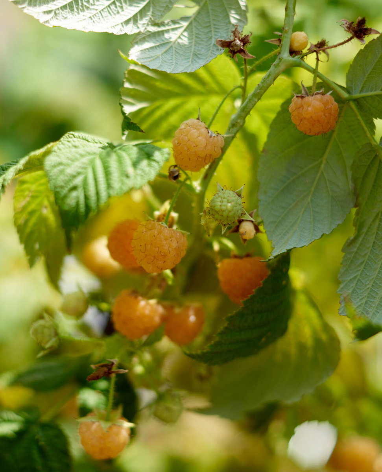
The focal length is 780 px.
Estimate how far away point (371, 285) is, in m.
0.265
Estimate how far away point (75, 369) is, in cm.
34.4
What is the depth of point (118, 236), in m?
0.286
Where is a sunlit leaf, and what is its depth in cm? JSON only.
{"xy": [279, 365], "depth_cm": 32.4}
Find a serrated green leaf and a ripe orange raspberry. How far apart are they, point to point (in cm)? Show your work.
Serrated green leaf: at (307, 178), depth ~ 28.1 cm
Ripe orange raspberry: at (157, 246), depth ~ 25.7 cm
Difference in the image plane ~ 5.8 cm
Depth difference = 28.1 - 25.7 = 2.4 cm
Straight-line distance = sqrt(difference in the image plane**2 + depth difference**2) = sqrt(5.8**2 + 2.4**2) = 6.3 cm
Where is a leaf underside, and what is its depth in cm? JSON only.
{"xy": [253, 320], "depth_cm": 28.1}
